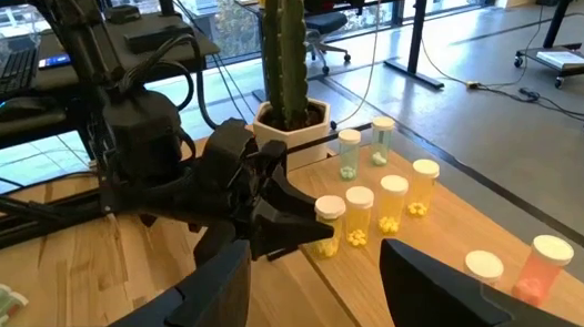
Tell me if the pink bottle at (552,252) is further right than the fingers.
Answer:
Yep.
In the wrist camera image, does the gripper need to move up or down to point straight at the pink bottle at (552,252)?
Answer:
down
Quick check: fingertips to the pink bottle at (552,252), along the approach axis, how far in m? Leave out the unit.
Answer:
0.143
